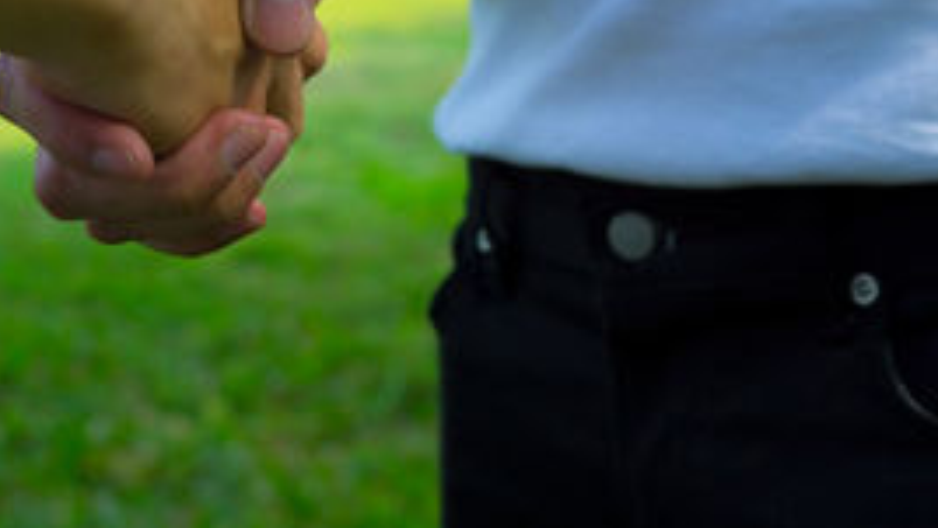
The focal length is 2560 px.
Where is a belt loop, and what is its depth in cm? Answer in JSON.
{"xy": [491, 225], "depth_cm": 95.8}
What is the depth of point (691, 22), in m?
0.88
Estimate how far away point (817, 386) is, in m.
0.85
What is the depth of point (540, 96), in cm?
91.9
